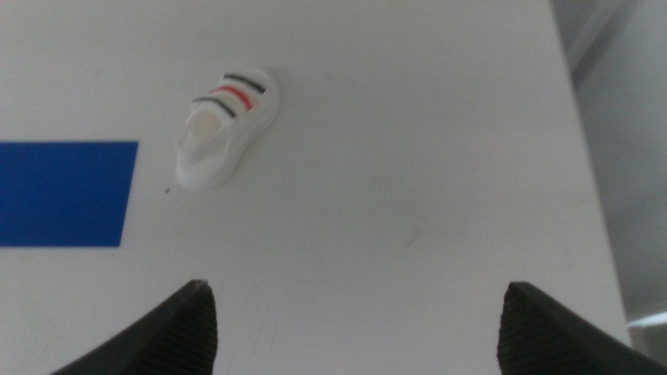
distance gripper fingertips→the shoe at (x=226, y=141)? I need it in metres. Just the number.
0.324
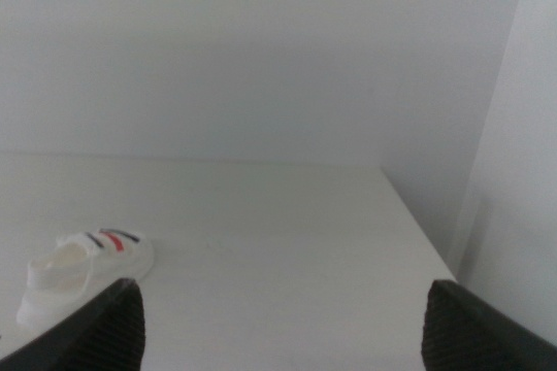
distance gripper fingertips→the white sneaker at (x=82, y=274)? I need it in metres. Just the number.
0.304
